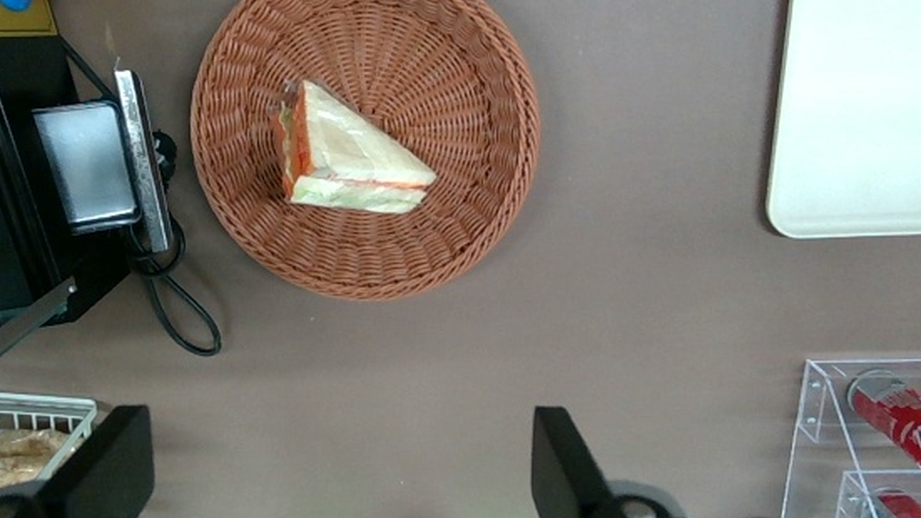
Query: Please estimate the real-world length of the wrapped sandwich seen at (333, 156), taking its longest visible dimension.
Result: 135 millimetres
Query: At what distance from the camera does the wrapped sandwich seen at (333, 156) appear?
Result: 489 millimetres
